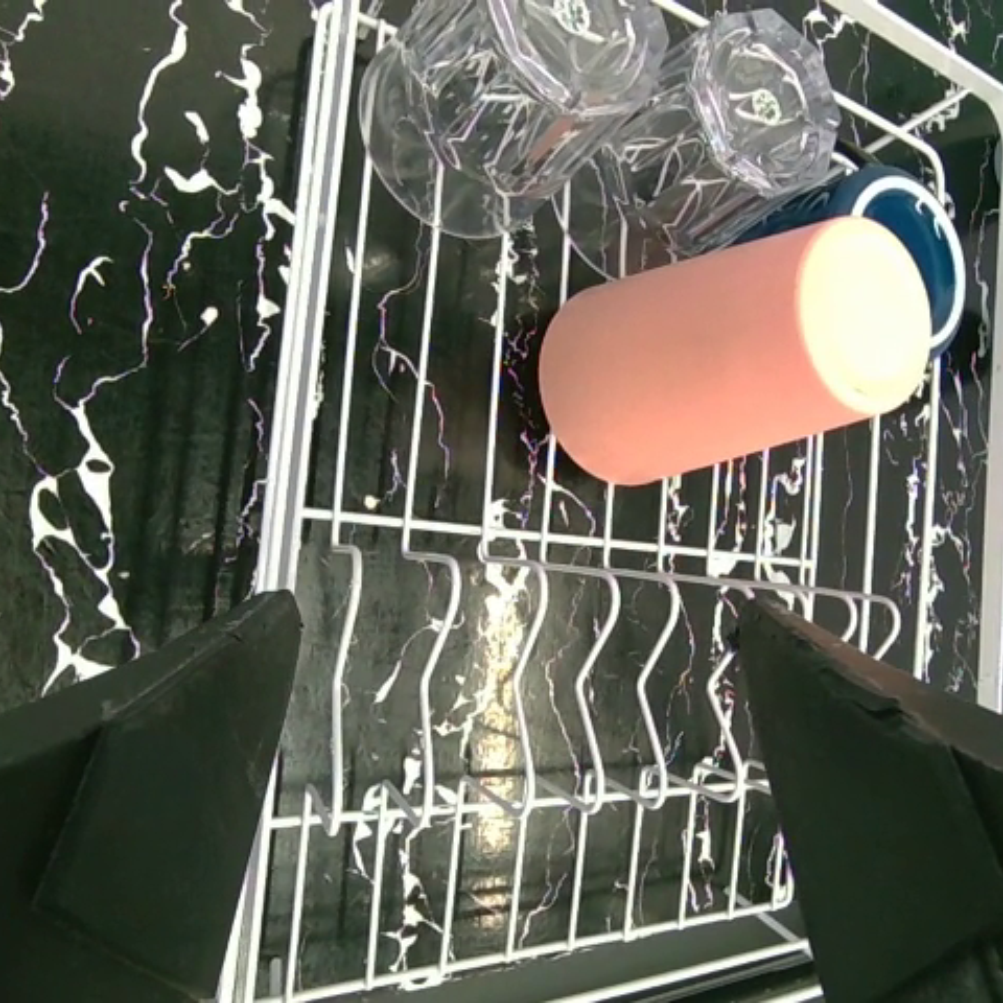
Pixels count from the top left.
How far away from the viewer does the salmon-pink tumbler sit (millimetres)? Leave out the unit.
241
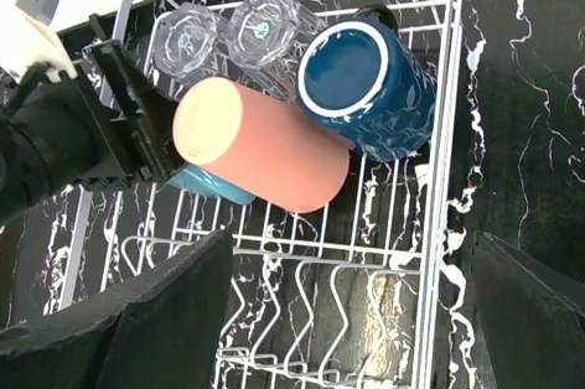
How far away from the viewer does the navy mug seen at 363,86 sit (millimetres)? Leave out the unit.
323
